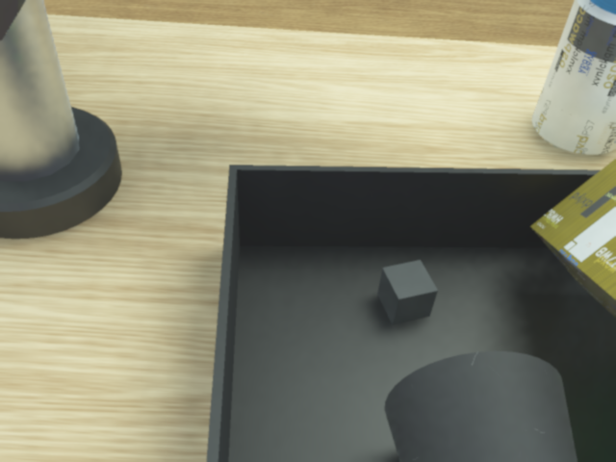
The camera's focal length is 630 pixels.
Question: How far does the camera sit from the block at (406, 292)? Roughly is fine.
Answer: 40 cm or so.

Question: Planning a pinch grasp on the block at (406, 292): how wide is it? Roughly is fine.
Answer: Somewhere near 4 cm.

